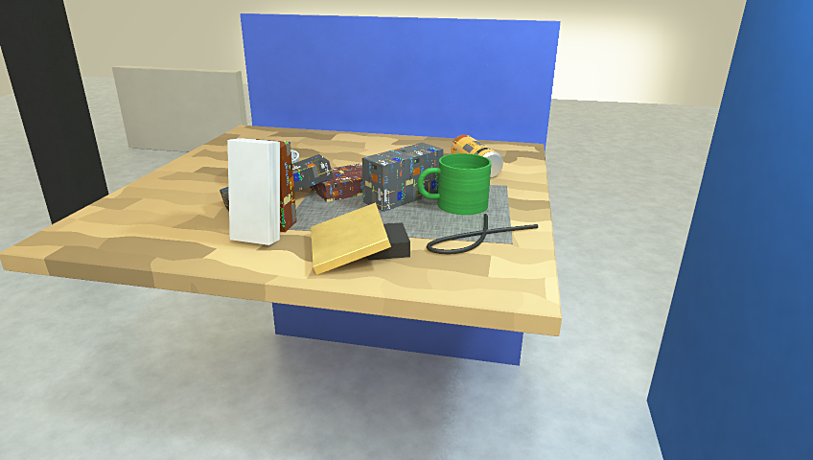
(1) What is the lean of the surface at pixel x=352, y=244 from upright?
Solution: 72 degrees
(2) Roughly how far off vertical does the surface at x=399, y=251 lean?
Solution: 0 degrees
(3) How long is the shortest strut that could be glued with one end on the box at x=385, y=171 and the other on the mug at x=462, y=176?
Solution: 22 mm
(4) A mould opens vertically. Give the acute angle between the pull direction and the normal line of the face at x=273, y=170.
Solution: 90 degrees
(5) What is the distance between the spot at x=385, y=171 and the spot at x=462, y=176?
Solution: 120 mm
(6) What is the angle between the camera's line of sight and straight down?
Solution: 65 degrees
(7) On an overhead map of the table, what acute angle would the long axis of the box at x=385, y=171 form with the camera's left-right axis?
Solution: 43 degrees
